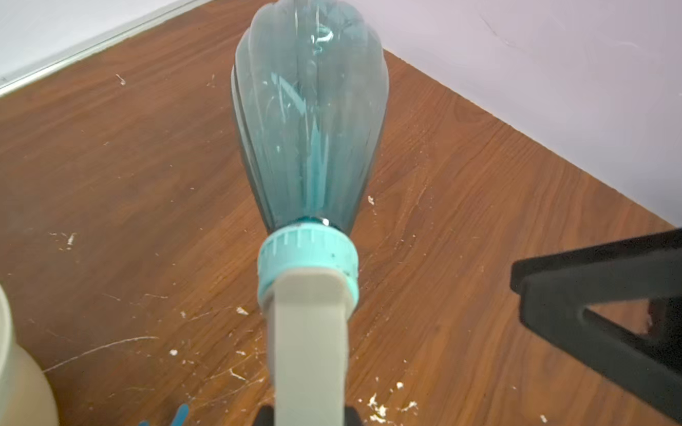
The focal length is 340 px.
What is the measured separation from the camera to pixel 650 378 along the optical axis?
0.327ft

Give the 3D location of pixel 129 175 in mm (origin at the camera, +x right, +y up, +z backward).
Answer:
(-202, 33, -307)

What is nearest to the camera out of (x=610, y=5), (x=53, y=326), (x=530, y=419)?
(x=53, y=326)

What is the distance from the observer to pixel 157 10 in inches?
17.45

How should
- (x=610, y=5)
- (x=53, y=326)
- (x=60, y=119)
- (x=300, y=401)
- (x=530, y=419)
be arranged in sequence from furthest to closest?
(x=610, y=5) → (x=60, y=119) → (x=530, y=419) → (x=53, y=326) → (x=300, y=401)

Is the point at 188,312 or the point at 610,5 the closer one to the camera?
the point at 188,312

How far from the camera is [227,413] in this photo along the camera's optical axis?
0.764 feet

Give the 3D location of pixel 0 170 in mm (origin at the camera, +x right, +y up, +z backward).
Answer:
(-312, 37, -282)

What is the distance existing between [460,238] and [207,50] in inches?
14.24

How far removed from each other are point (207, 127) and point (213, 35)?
0.506 feet

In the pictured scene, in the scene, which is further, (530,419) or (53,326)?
(530,419)

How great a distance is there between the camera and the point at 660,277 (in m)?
0.098

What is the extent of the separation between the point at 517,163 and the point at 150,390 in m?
0.425

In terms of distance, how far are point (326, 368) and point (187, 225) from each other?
266 mm

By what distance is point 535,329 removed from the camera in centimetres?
11.3

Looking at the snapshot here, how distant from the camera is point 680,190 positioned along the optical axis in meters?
0.449

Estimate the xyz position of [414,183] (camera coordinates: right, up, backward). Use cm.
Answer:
(7.5, 2.8, -37.8)

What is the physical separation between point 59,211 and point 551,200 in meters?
0.493

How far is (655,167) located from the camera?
0.449 meters

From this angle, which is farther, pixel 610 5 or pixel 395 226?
pixel 610 5

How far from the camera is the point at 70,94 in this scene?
34.0 cm

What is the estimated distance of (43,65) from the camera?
0.357 meters

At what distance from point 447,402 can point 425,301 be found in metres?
0.073
